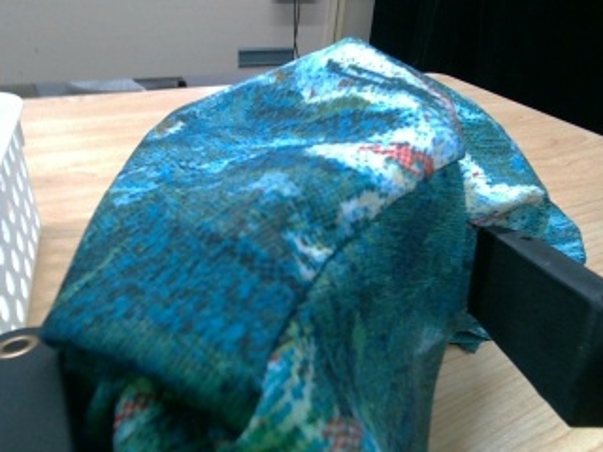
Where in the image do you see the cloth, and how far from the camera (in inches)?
(283,217), 2.6 in
